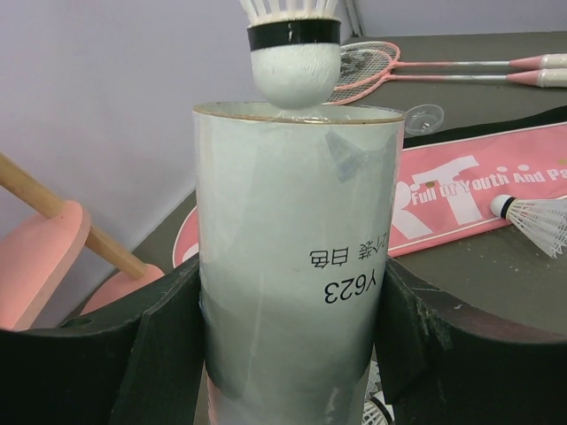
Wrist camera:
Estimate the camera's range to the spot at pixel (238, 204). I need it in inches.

3.2 inches, roughly.

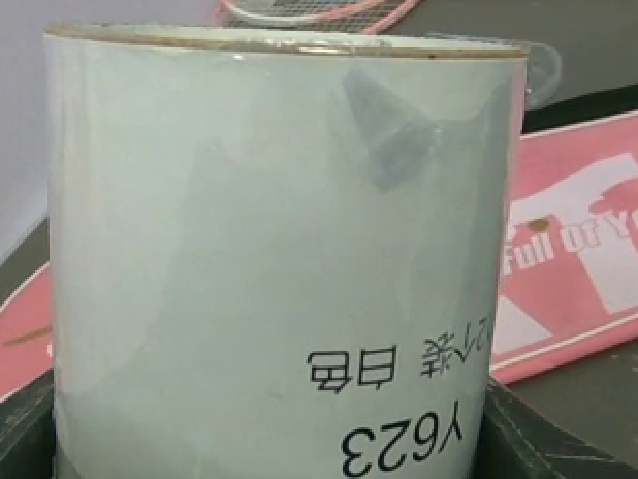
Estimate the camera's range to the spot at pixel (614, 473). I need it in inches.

3.7 inches, roughly.

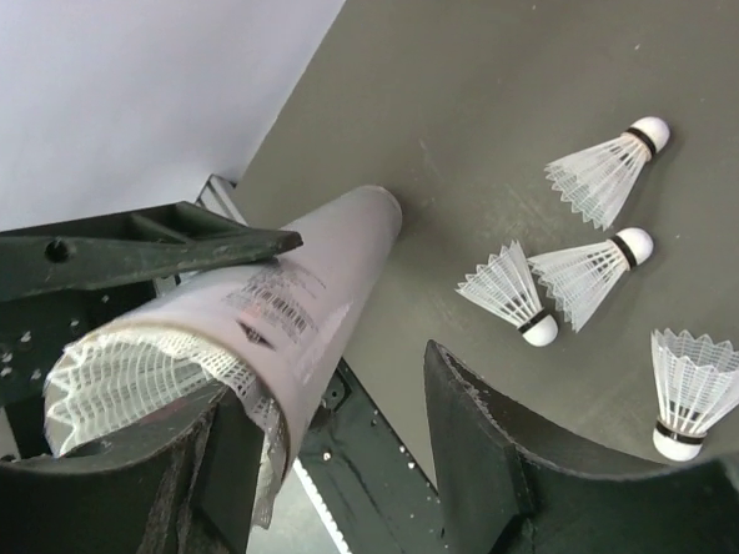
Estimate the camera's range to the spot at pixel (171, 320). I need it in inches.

4.6 inches, roughly.

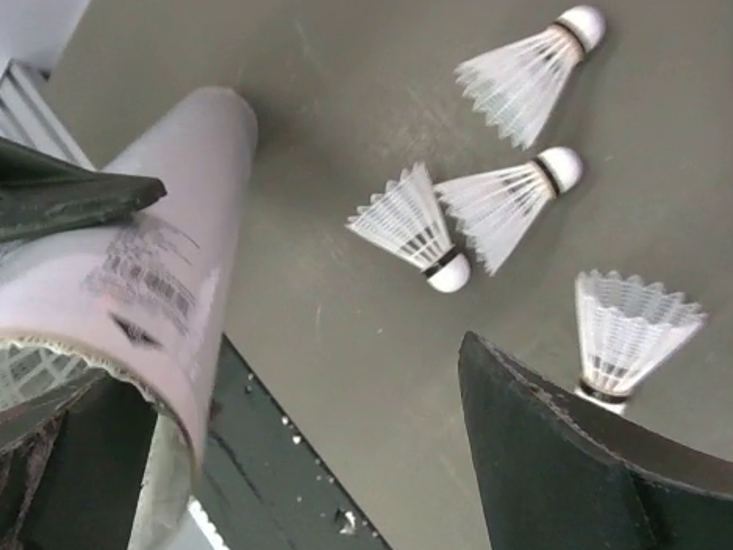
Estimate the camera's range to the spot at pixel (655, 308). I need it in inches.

13.2 inches, roughly.

